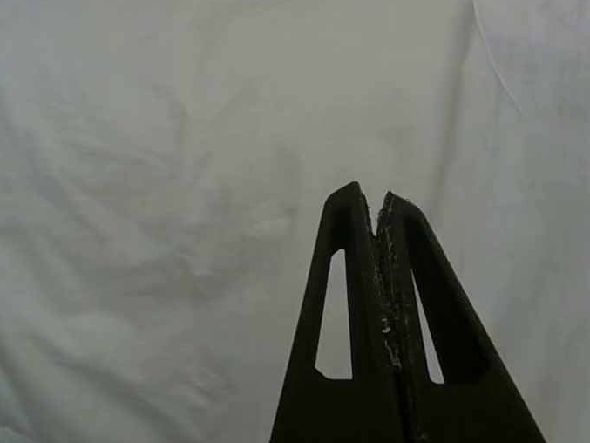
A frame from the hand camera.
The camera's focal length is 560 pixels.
deeper object, the point at (250, 33) vs the point at (503, 19): the point at (250, 33)
distance between the point at (250, 33) and the point at (23, 49): 14.3 cm
the point at (23, 49) distance from lens: 36.7 cm
